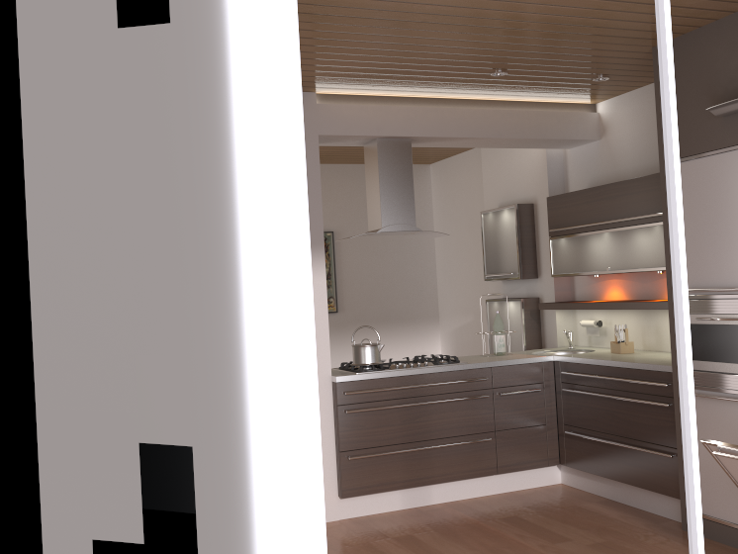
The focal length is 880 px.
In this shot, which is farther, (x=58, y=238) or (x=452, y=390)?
(x=452, y=390)

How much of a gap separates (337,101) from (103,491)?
13.8 feet

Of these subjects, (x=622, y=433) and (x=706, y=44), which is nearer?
(x=706, y=44)

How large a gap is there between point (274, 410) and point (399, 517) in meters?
3.82

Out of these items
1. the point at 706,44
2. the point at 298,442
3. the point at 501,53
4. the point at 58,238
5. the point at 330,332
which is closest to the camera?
the point at 58,238

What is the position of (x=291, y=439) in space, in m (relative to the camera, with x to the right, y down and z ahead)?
(-0.17, 0.35, 1.91)

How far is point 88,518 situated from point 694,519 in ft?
5.03

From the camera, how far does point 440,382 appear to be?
5.69 metres

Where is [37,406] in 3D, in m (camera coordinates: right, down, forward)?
(-0.64, 0.25, 1.72)

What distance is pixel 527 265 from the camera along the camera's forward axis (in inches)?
272

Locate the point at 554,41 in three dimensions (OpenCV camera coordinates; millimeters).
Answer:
(989, -1258, 4629)

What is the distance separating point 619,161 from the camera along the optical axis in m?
6.13

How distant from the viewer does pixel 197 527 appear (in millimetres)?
1813

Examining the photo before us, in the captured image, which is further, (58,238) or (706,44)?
(706,44)

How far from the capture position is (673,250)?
7.72 feet

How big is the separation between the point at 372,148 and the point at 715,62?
229cm

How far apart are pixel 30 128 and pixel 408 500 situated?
174 inches

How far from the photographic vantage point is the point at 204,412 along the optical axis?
5.99 feet

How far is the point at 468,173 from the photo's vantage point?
8.29 meters

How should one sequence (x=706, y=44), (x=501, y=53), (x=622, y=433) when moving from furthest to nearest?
(x=622, y=433)
(x=501, y=53)
(x=706, y=44)

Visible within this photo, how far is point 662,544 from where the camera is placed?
15.0ft

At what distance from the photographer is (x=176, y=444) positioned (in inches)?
71.0

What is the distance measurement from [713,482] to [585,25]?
8.12 ft
